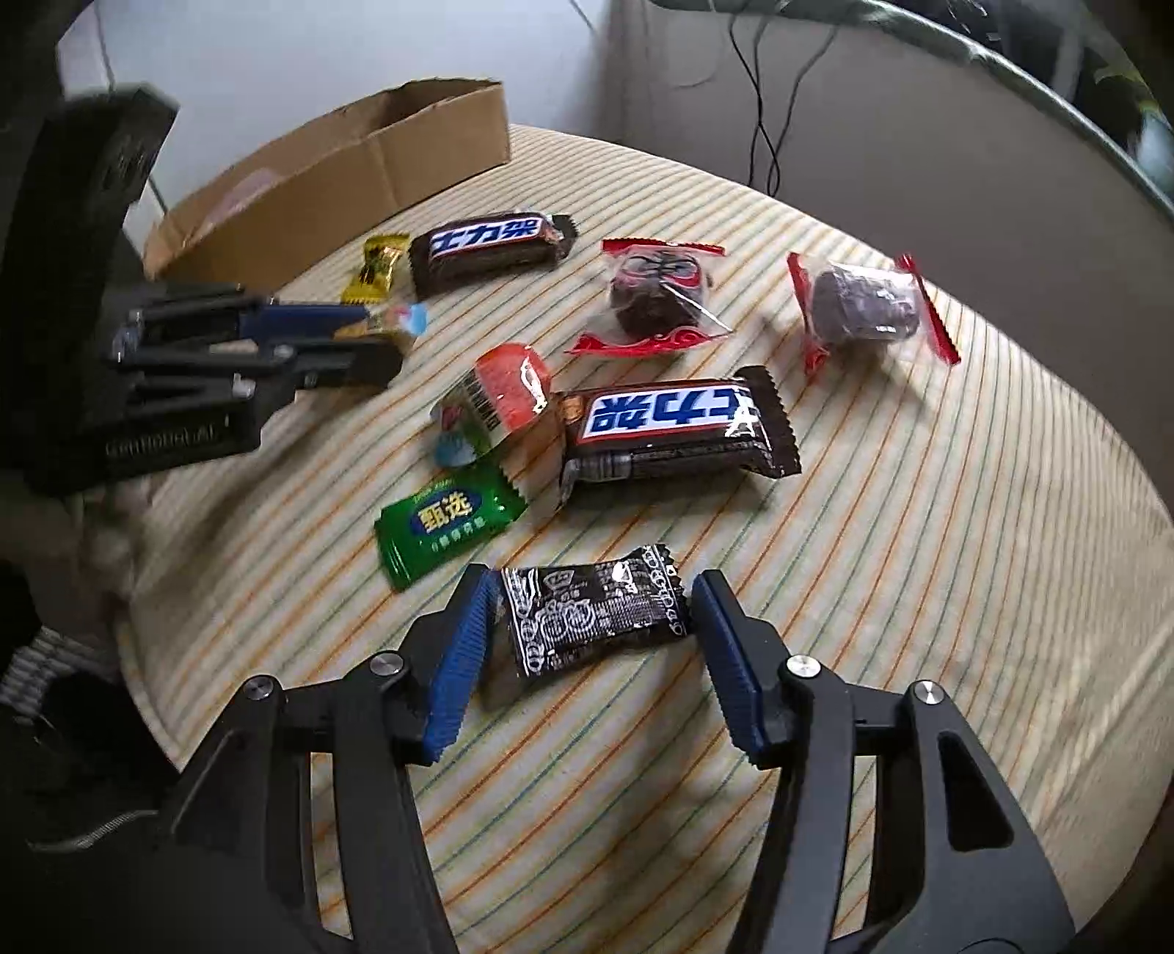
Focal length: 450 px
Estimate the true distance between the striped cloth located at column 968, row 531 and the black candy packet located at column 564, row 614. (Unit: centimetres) 15
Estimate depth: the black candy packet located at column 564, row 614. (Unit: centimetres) 11
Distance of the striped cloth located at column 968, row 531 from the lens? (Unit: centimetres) 12
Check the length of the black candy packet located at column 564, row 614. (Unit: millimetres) 47
